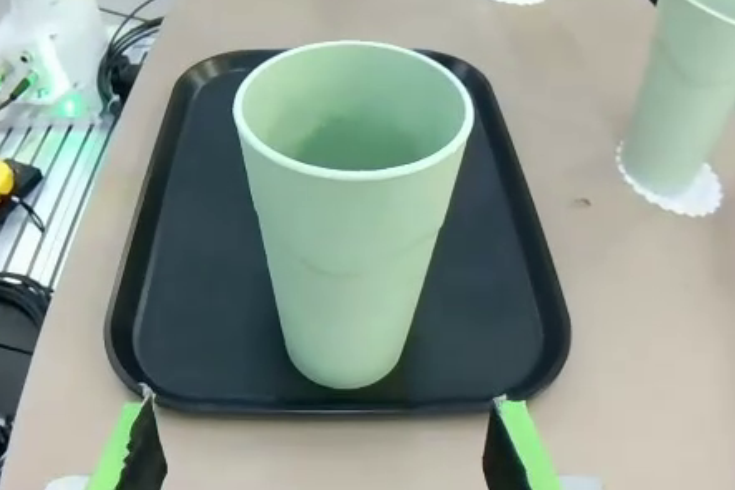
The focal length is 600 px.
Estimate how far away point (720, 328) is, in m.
0.325
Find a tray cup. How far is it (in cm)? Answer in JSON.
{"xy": [352, 128], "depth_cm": 26.7}
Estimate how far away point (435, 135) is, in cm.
24.1
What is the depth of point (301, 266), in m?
0.234
